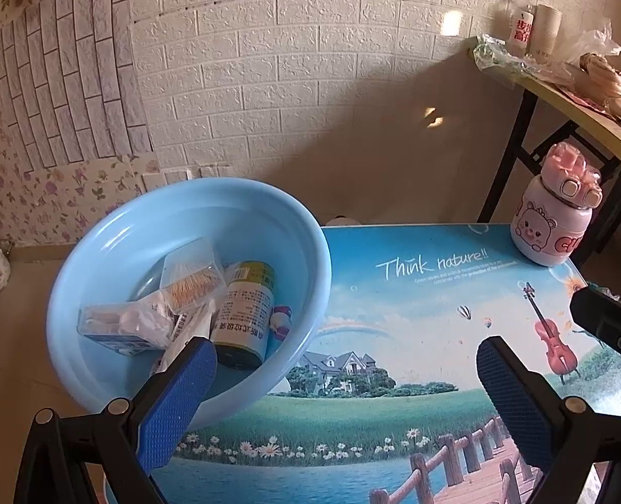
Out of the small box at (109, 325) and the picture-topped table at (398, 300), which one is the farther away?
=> The picture-topped table
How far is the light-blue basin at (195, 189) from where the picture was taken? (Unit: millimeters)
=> Around 317 mm
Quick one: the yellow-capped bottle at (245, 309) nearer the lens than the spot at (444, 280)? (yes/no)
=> Yes
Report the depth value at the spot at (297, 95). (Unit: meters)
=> Around 0.740 m
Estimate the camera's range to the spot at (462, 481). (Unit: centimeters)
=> Around 17.7 cm
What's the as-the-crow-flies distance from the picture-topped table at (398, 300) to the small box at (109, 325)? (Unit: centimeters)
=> Around 28.0 cm
